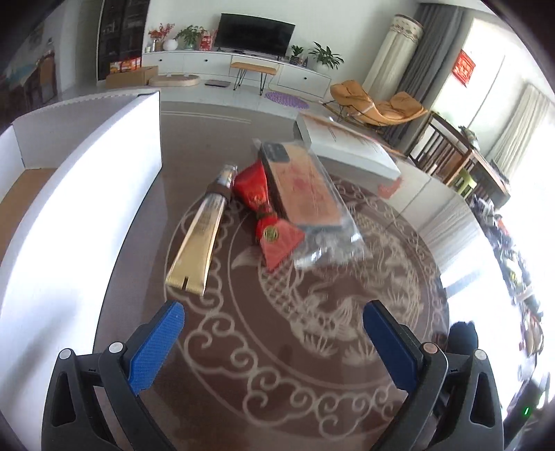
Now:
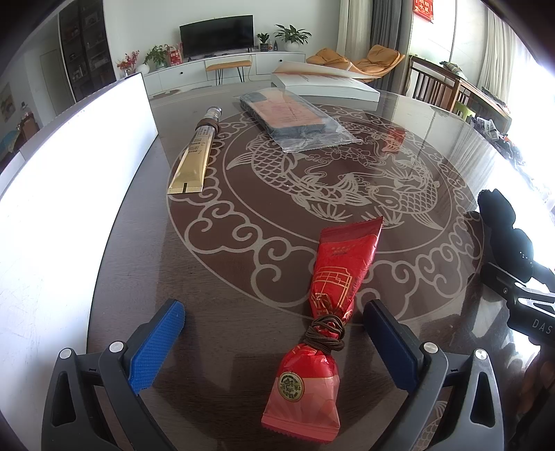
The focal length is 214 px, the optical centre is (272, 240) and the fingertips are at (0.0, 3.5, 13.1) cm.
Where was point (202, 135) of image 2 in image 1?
[212, 210]
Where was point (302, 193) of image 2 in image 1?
[300, 320]
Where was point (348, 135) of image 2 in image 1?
[360, 246]
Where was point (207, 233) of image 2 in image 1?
[207, 351]
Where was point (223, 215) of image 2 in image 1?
[223, 333]
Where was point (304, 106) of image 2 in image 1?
[326, 188]
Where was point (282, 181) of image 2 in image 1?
[285, 301]
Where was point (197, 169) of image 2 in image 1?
[201, 264]
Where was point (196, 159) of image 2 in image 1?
[201, 248]
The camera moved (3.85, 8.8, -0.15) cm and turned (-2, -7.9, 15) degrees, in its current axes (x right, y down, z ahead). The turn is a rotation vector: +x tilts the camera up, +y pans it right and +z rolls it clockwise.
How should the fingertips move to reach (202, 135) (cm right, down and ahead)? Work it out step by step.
Same point in image 1: (212, 210)
Lens distortion: too large to triangulate
Depth ≈ 19.6 cm
Right of the camera ≈ -7.3 cm
Down from the camera ≈ -11.0 cm
Offset = (right, down, depth) - fingertips = (-7.3, -11.0, 19.6) - (0.0, 3.5, 13.1) = (-7.3, -14.5, 6.5) cm
Would closing now pinch that exact spot? no
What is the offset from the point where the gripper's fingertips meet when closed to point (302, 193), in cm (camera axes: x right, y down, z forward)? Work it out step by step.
Same point in image 1: (300, 320)
Lens distortion: small
Corrected for the turn = (300, 320) rotated by (2, 7.9, -15) degrees = (349, 300)
Parallax in y = 300 - 193 = 107 px
Pixels from centre = 300 - 240 = 60 px
Depth = (focal length · move down - pixels from centre · move ahead) / parallax = (214 · 8.8 - 60 · (-0.15)) / 107 = (1883.2 - (-9)) / 107 = 1892.2 / 107 = 17.7 cm
Right of the camera ≈ 2.6 cm
Down from the camera ≈ -4.0 cm
Offset = (right, down, depth) - fingertips = (2.6, -4.0, 17.7) - (0.0, 3.5, 13.1) = (2.6, -7.5, 4.6) cm
Would closing now pinch that exact spot? no
